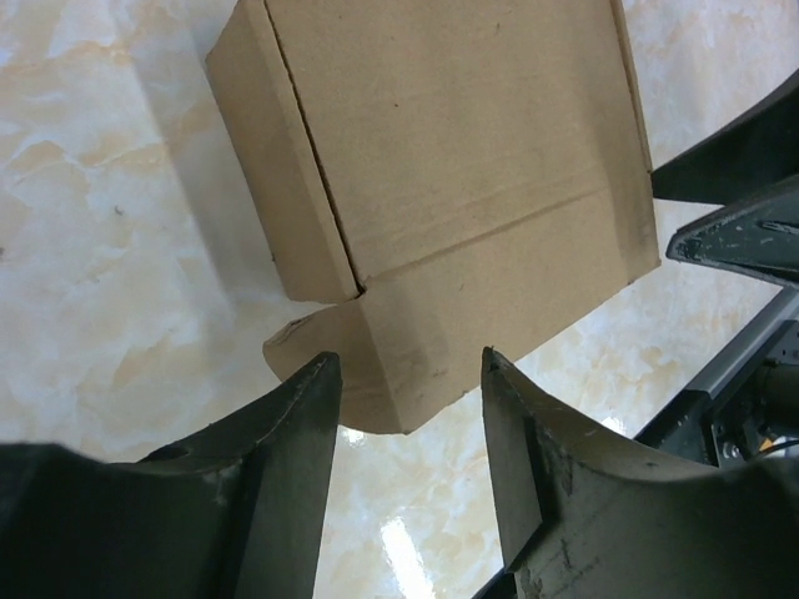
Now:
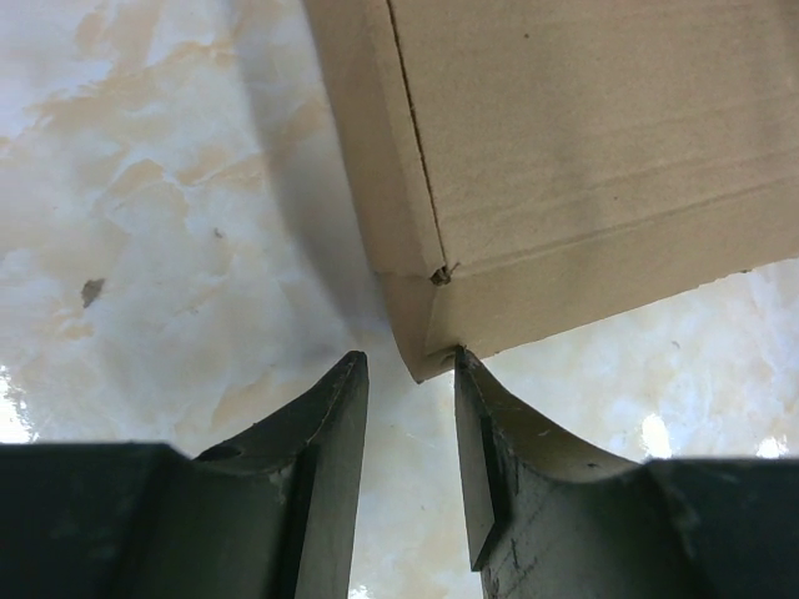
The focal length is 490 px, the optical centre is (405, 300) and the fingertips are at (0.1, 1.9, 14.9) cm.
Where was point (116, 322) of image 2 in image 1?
[17, 289]
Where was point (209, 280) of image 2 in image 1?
[110, 252]
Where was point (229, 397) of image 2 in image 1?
[130, 358]
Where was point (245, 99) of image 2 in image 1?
[143, 95]
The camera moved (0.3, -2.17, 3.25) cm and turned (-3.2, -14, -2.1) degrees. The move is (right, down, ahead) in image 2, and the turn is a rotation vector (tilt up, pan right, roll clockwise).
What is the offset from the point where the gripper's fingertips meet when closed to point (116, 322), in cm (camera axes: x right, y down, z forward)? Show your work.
In image 1: (17, 289)
Lens distortion: small
Corrected for the turn = (17, 289) rotated by (3.2, 14, 2.1) degrees = (183, 255)
Parallax in x = 183 - 116 = 67 px
Pixels from centre = 183 - 405 = -222 px
Depth = (focal length * move right - pixels from centre * move ahead) / parallax = (490 * 0.3 - (-222) * 3.25) / 67 = (147 - (-721.5)) / 67 = 868.5 / 67 = 13.0 cm
Right of the camera = (x - centre x) * depth / focal length = (116 - 405) * 13.0 / 490 = -7.7 cm
Down from the camera = (y - centre y) * depth / focal length = (322 - 300) * 13.0 / 490 = 0.6 cm
From the fingertips = (right, down, depth) - fingertips = (-7.7, 0.6, 13.0) - (0.1, 1.9, 14.9) = (-7.8, -1.3, -1.9) cm
Would closing now pinch that exact spot? no
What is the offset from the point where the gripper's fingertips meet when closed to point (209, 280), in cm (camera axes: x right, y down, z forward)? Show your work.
In image 1: (110, 252)
Lens distortion: small
Corrected for the turn = (110, 252) rotated by (3.2, 14, 2.1) degrees = (255, 223)
Parallax in y = 223 - 280 = -57 px
Pixels from centre = 223 - 300 = -77 px
Depth = (focal length * move down - pixels from centre * move ahead) / parallax = (490 * (-2.17) - (-77) * 3.25) / (-57) = (-1063.3 - (-250.25)) / (-57) = -813.05 / (-57) = 14.3 cm
Right of the camera = (x - centre x) * depth / focal length = (209 - 405) * 14.3 / 490 = -5.7 cm
Down from the camera = (y - centre y) * depth / focal length = (280 - 300) * 14.3 / 490 = -0.6 cm
From the fingertips = (right, down, depth) - fingertips = (-5.7, -0.6, 14.3) - (0.1, 1.9, 14.9) = (-5.8, -2.5, -0.6) cm
Would closing now pinch that exact spot? no
